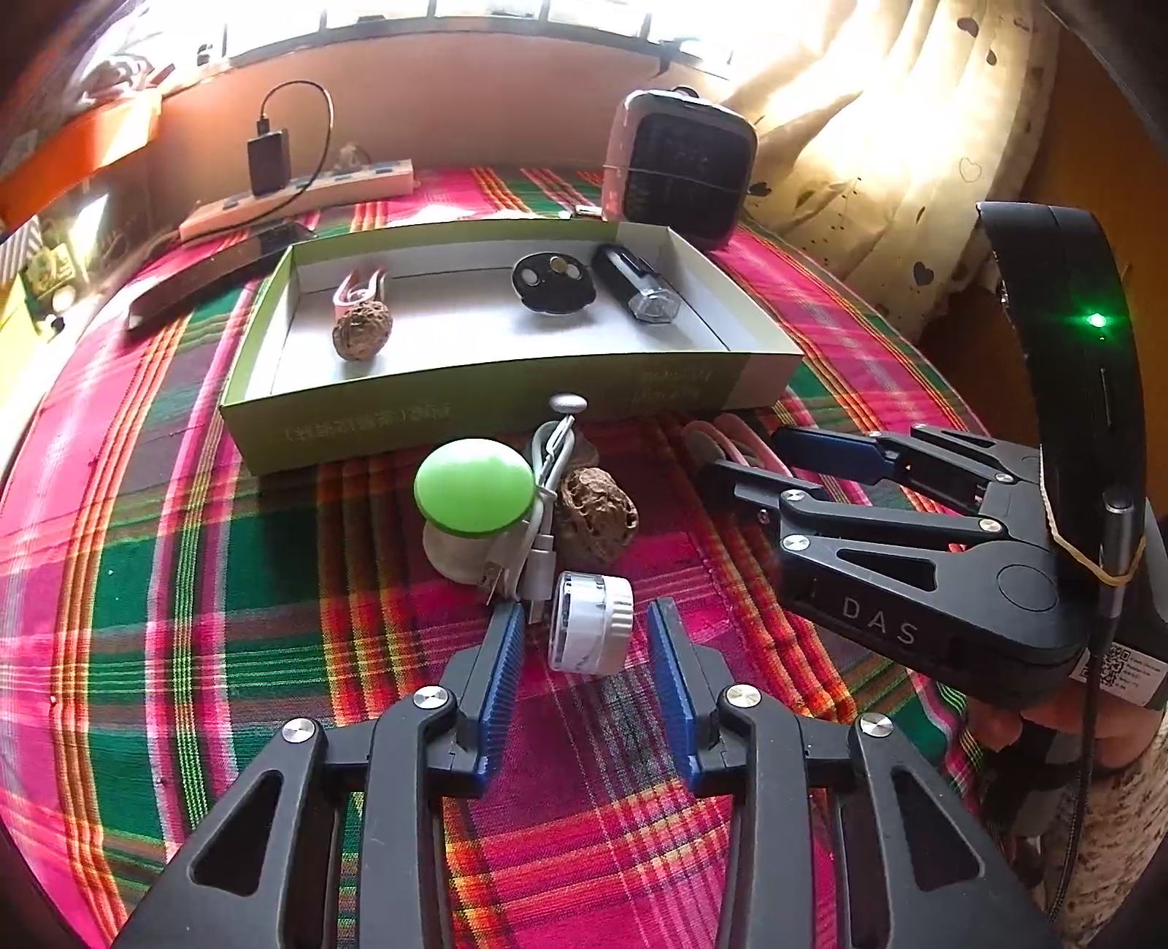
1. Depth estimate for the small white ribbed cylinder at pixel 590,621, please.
10.5 centimeters
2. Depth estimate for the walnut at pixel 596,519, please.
12.5 centimeters
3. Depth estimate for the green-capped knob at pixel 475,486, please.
11.9 centimeters
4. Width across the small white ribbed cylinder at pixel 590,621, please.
2.0 centimeters
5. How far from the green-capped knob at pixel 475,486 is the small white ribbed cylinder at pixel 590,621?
4.7 centimeters
